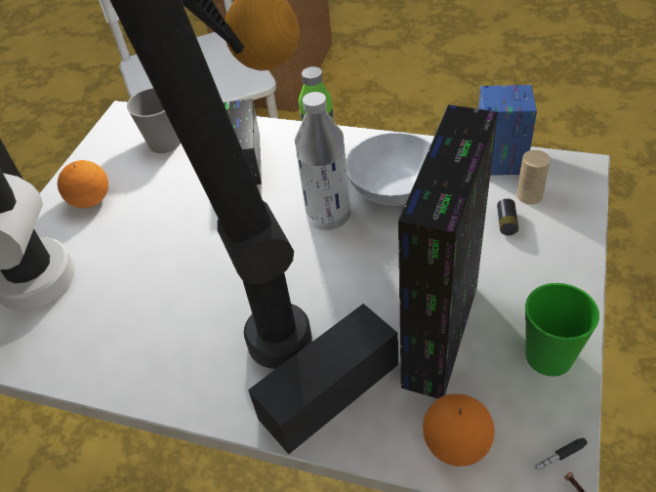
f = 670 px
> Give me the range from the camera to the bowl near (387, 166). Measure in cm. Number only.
107.3
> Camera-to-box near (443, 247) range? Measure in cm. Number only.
60.4
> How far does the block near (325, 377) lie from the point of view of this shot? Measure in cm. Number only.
75.4
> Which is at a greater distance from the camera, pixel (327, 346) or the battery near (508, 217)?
battery near (508, 217)
